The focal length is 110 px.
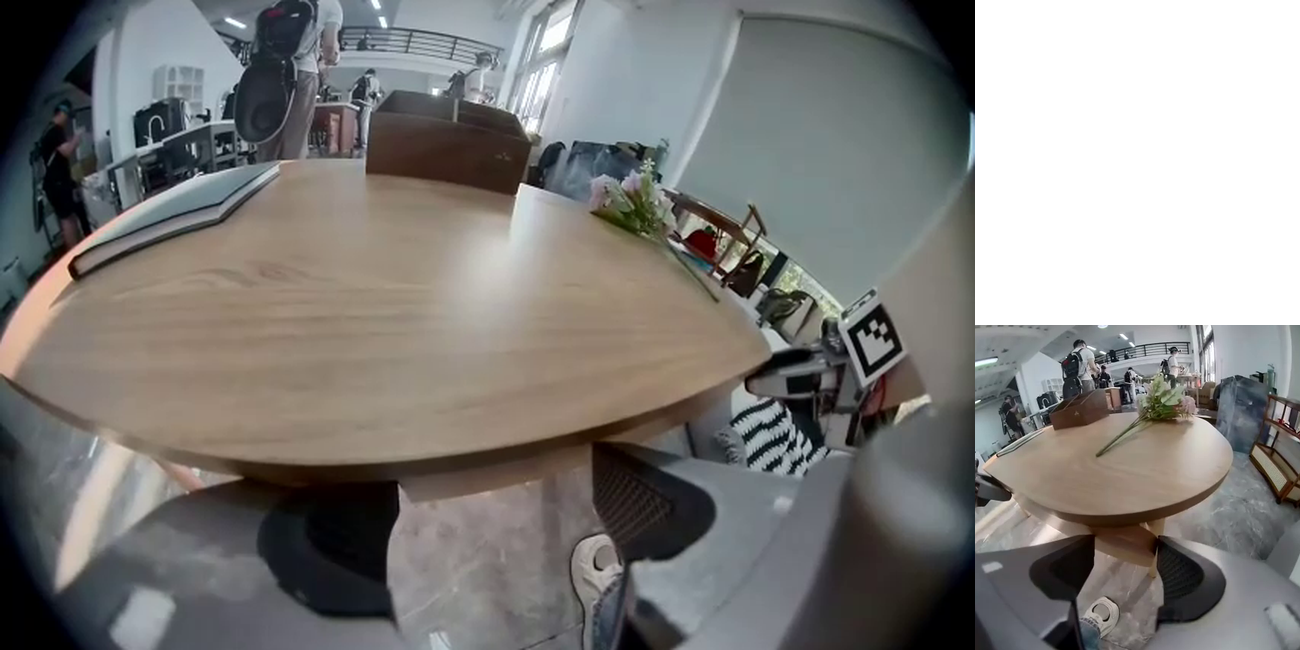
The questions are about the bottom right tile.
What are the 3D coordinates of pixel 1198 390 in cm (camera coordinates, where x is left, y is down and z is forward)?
(-160.8, -237.3, 214.9)

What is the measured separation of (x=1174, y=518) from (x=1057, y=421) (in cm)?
67.6

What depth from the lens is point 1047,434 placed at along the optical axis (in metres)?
0.333

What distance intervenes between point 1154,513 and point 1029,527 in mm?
836

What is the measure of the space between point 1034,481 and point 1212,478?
190mm

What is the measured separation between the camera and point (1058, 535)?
1.596ft

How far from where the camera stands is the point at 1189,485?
0.088 metres

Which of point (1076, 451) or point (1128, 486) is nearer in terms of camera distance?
point (1128, 486)

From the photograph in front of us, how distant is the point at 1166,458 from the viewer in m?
0.119

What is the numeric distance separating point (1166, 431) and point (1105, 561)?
0.504m

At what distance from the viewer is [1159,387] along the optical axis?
21.5 cm

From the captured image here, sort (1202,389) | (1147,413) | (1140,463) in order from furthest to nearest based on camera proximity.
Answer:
(1202,389)
(1147,413)
(1140,463)

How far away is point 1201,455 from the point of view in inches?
4.77

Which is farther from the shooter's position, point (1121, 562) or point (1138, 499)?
point (1121, 562)

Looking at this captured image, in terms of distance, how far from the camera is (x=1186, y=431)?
0.621ft

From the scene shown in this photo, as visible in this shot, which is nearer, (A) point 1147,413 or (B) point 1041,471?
(B) point 1041,471

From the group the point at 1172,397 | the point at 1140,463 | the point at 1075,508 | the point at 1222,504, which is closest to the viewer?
the point at 1075,508

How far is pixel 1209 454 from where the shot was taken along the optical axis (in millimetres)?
122

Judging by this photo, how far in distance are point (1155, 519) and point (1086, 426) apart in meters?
0.344

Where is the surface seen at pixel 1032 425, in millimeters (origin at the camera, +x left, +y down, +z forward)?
(3456, -2058, 2495)

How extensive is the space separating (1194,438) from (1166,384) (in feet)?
0.581

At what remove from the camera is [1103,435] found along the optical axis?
20.2 cm

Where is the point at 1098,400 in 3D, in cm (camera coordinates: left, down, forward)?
(13.5, -31.8, 33.4)
